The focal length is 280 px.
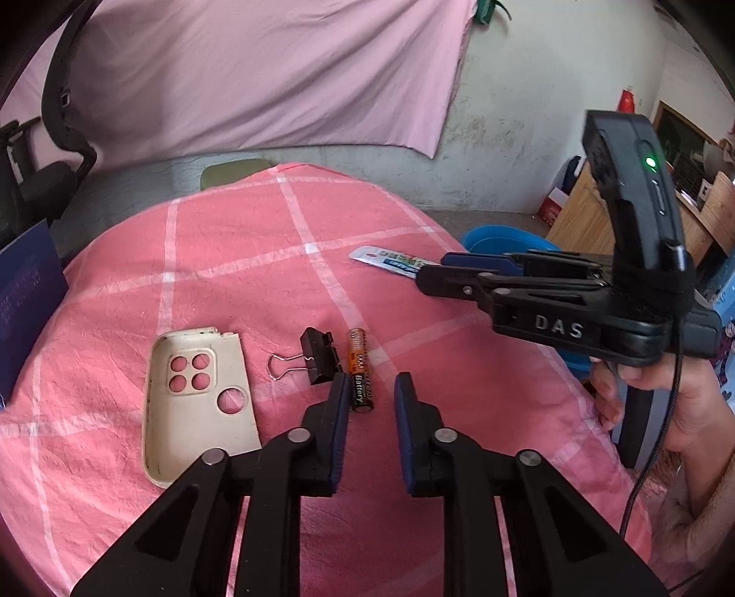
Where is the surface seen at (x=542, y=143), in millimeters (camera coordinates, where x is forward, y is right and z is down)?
(1276, 1079, -1027)

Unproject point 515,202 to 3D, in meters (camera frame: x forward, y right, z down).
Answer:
(1.598, 0.977, -0.711)

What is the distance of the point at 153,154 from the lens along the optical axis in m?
0.599

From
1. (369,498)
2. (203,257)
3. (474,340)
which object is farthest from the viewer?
(203,257)

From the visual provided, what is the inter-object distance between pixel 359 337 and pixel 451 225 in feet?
4.360

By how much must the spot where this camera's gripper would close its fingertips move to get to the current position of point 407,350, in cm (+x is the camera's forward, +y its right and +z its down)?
(0.9, 2.0, -1.4)

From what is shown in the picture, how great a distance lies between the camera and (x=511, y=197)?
1543 mm

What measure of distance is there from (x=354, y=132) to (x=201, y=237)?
3.055 ft

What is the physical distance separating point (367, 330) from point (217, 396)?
0.082 m

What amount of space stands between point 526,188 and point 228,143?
5.659 ft

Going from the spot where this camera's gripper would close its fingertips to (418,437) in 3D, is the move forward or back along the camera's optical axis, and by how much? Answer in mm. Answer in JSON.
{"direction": "back", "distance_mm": 51}

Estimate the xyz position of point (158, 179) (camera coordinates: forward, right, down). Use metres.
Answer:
(0.699, -0.732, -0.454)

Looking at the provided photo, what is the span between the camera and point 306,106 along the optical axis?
732 millimetres

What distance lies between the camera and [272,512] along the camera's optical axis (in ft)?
0.157

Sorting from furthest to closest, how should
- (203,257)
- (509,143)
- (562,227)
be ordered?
(509,143)
(562,227)
(203,257)

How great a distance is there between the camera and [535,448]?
0.358 feet

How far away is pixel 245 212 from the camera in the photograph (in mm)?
204

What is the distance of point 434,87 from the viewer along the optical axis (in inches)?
31.64

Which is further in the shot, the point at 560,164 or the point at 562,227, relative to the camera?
the point at 560,164

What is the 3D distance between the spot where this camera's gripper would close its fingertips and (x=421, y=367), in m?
0.027

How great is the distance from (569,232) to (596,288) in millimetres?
704

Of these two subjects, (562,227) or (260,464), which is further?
(562,227)

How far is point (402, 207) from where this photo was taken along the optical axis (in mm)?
259

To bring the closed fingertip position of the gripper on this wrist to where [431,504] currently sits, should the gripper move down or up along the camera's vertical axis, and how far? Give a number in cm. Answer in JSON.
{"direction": "down", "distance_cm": 4.1}

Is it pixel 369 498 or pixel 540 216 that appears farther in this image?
pixel 540 216

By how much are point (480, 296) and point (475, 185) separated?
149.9cm

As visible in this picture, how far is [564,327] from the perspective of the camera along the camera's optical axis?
94 millimetres
